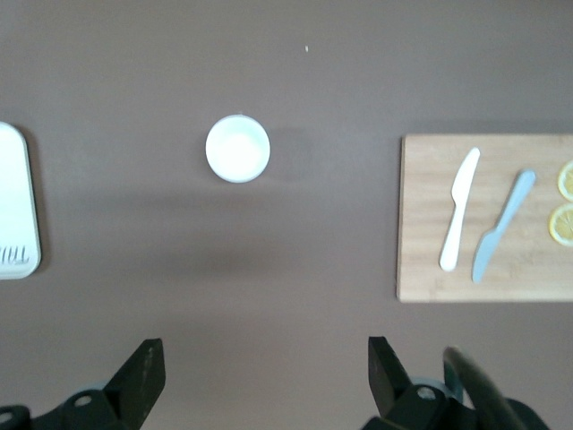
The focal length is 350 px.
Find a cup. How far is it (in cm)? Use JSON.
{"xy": [237, 149], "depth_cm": 42.5}
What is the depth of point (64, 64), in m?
0.47
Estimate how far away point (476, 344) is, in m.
0.52
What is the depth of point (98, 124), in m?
0.48
